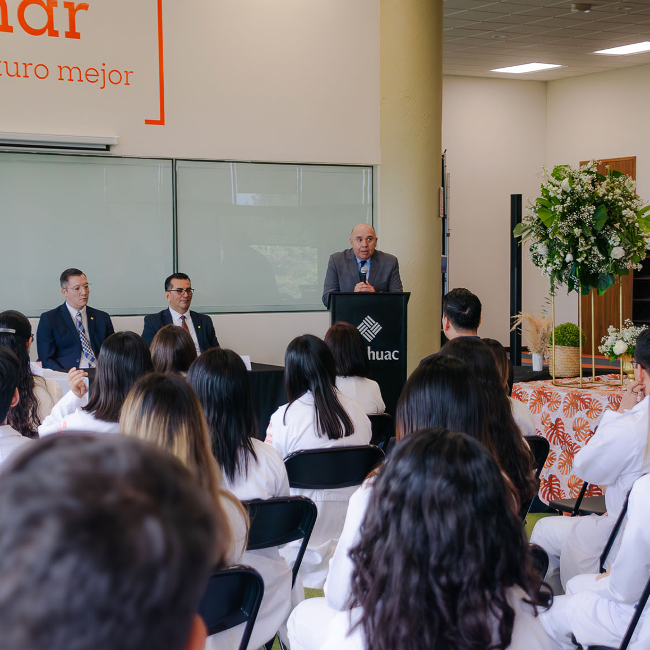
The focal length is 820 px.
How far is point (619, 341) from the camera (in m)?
4.754
